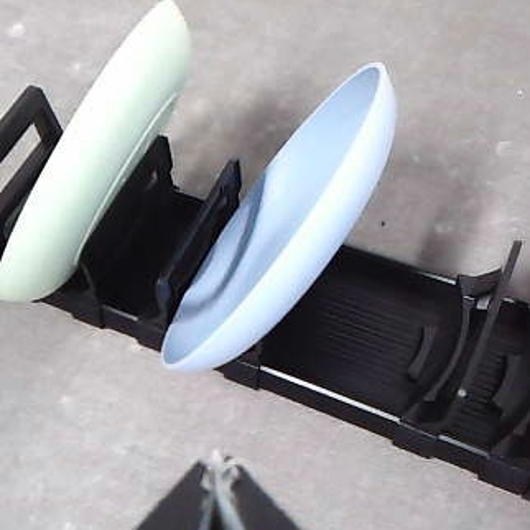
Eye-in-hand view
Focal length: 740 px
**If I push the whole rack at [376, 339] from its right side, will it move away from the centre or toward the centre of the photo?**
toward the centre

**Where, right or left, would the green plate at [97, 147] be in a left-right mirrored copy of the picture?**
right

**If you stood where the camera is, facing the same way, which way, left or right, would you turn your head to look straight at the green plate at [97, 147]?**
left

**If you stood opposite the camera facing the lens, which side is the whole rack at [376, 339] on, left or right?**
left

